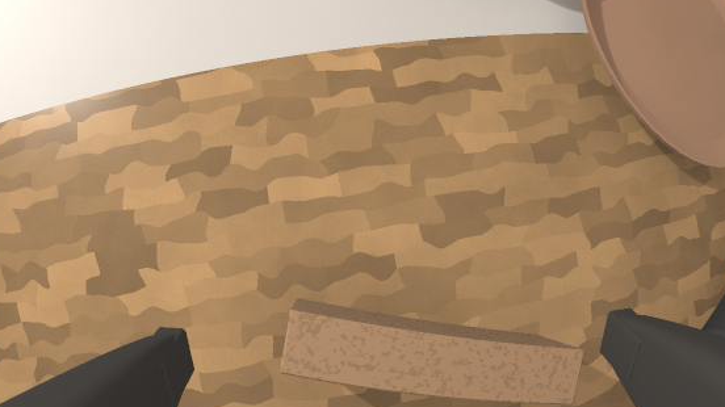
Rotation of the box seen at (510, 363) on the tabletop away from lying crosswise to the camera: 11°
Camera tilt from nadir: 9°
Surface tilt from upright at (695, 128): 90°
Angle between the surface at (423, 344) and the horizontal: 0°
